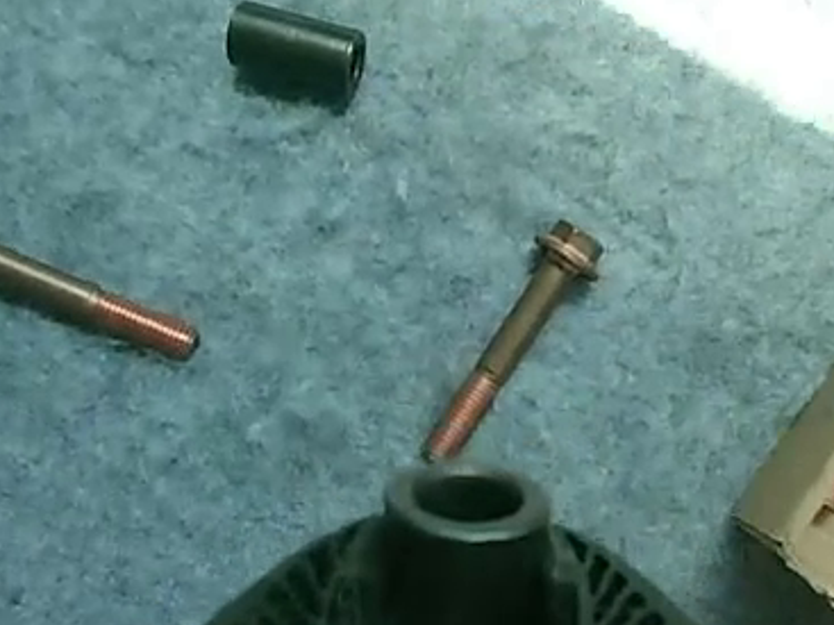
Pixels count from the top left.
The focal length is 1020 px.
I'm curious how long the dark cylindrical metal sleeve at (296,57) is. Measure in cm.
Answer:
3.7 cm
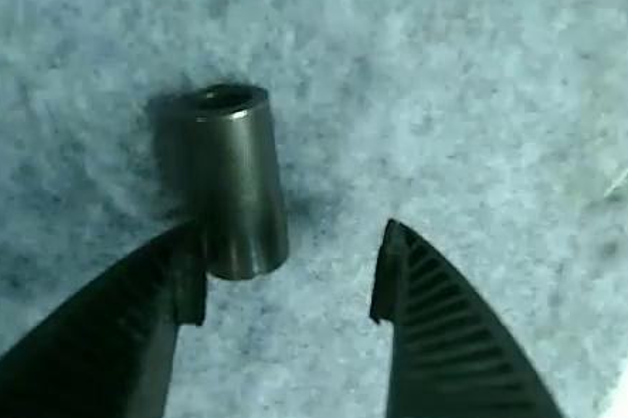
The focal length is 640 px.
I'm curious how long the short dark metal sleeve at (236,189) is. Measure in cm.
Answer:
3.7 cm
